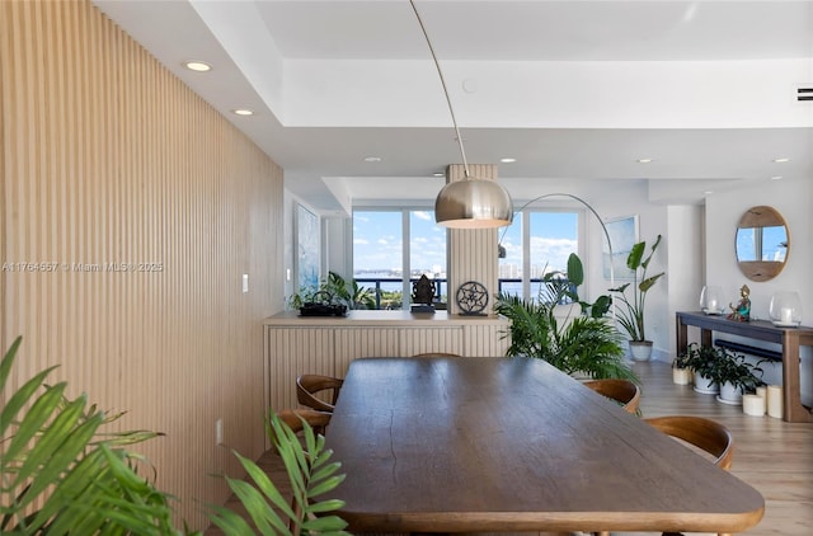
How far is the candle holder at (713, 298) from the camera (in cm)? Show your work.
Opposite edges: (711, 285), (711, 314)
Real span ≈ 33.6 cm
Span in the image = 314 - 285 = 29 px
Focal length ≈ 490 px
Distance = focal length · real span / span in the image = 490 · 33.6 / 29 = 567.7 cm
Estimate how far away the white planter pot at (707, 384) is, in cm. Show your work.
Opposite edges: (693, 380), (718, 392)
Real span ≈ 30.1 cm
Span in the image = √((718 - 693)² + (392 - 380)²) = 28 px
Distance = focal length · real span / span in the image = 490 · 30.1 / 28 = 526.8 cm
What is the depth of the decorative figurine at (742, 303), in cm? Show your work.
Opposite edges: (745, 284), (738, 321)
Real span ≈ 39.1 cm
Span in the image = √((745 - 738)² + (321 - 284)²) = 38 px
Distance = focal length · real span / span in the image = 490 · 39.1 / 38 = 504.2 cm
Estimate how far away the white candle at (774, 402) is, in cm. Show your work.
Opposite edges: (774, 384), (775, 418)
Real span ≈ 31.5 cm
Span in the image = √((775 - 774)² + (418 - 384)²) = 34 px
Distance = focal length · real span / span in the image = 490 · 31.5 / 34 = 454.0 cm
